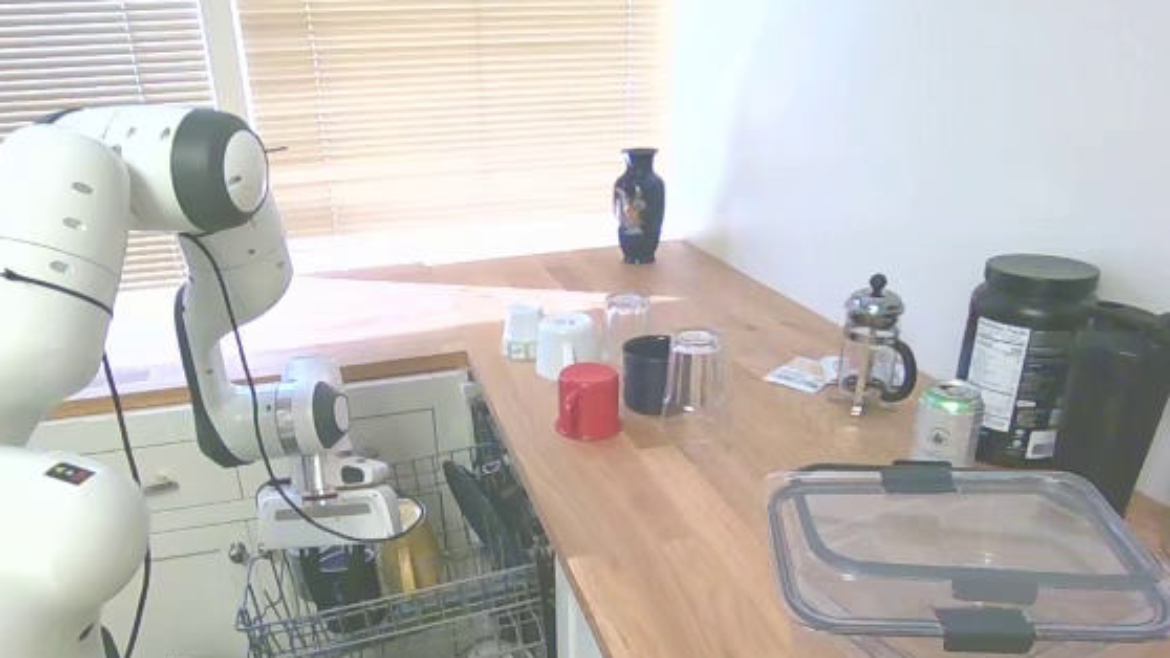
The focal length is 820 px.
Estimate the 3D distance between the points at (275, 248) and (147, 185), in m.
0.18
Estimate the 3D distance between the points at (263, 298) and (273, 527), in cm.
39.3
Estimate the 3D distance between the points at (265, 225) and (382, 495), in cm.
40.9
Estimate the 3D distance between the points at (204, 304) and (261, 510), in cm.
36.9
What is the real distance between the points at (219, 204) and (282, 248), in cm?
18.2
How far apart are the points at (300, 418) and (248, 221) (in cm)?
33.6
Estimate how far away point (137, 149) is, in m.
0.67
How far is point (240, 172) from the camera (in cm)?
67.9
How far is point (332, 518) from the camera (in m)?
1.10
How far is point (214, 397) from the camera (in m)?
0.97
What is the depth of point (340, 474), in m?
1.08
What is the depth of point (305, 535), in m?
1.11
